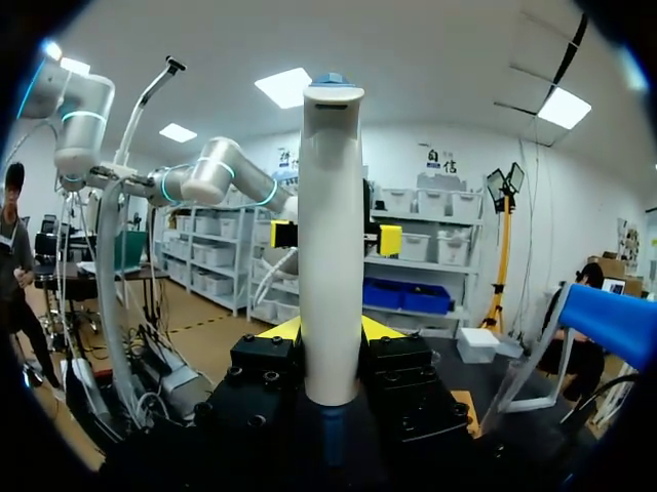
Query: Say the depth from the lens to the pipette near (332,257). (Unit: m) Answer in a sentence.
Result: The pipette near (332,257) has a depth from the camera of 0.08 m.
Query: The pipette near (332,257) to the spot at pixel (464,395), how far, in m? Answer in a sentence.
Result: A straight line from the pipette near (332,257) to the spot at pixel (464,395) would be 0.34 m long.
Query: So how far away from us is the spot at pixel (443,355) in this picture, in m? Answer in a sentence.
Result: In camera coordinates, the spot at pixel (443,355) has a depth of 0.51 m.
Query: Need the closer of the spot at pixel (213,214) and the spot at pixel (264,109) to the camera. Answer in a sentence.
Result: In the comparison between the spot at pixel (213,214) and the spot at pixel (264,109), the closer to the camera is the spot at pixel (264,109).
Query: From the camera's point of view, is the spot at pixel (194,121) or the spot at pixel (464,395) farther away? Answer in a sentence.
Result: Comparing the spot at pixel (464,395) with the spot at pixel (194,121), the object at greater depth is the spot at pixel (194,121).
